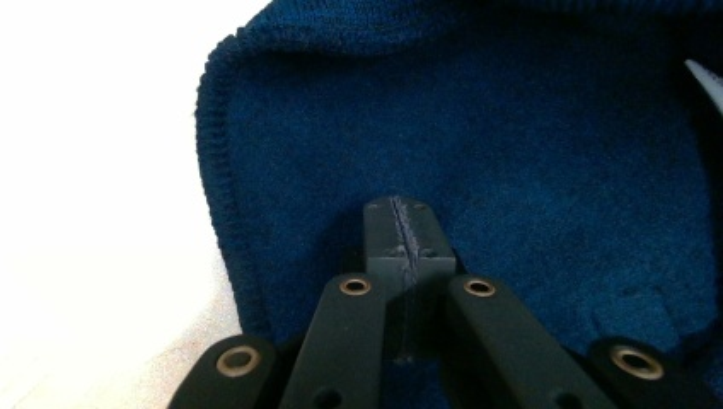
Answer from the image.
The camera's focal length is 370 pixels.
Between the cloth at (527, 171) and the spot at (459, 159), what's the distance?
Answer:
Somewhere around 0.021 meters.
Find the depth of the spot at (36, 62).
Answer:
Roughly 0.115 meters.
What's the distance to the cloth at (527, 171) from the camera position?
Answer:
0.110 meters or so.
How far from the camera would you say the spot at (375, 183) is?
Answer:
Depth: 0.106 meters.
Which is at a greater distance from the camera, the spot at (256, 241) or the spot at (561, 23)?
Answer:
The spot at (561, 23) lies farther out.
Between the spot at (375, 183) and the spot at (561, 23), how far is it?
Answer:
About 0.079 meters.
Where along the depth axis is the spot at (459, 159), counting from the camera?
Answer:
Around 0.110 meters.
